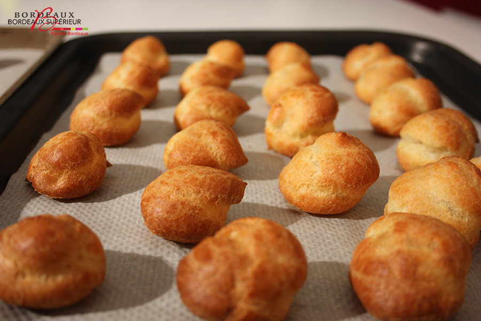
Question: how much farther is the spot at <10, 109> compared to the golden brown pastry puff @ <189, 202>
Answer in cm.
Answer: 5.6 cm

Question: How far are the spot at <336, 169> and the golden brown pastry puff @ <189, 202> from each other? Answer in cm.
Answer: 6.9 cm

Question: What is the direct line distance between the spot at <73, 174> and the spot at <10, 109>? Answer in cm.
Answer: 6.5 cm

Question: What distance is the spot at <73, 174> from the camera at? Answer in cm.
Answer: 26.6 cm

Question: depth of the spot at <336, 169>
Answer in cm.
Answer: 26.6 cm

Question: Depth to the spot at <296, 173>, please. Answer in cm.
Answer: 27.3 cm

